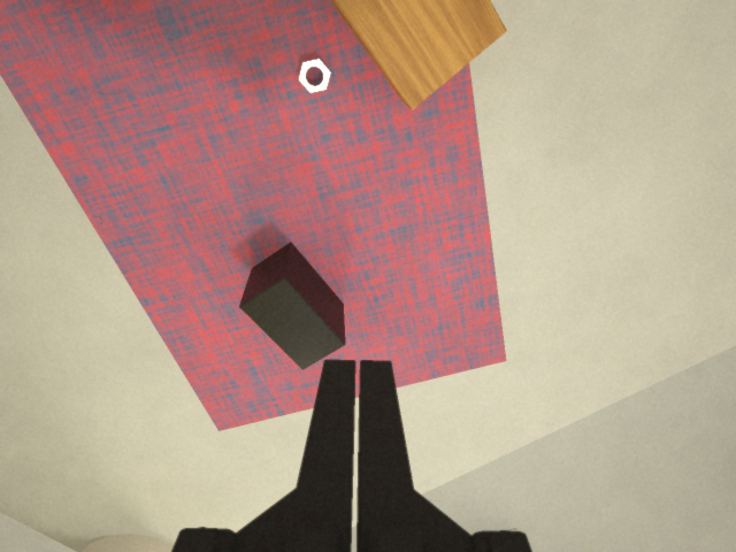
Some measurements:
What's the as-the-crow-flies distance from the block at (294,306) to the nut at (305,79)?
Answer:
Somewhere around 0.106 m.
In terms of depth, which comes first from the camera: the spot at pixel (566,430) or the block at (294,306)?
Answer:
The block at (294,306).
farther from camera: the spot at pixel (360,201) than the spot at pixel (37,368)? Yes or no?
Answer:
no
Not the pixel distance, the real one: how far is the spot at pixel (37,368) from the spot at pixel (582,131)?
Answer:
Just about 0.347 m.
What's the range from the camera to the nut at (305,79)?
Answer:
Maybe 0.201 m.
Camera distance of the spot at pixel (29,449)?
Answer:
That's 0.307 m.
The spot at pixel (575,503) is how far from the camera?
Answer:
The camera is 1.556 m from the spot at pixel (575,503).
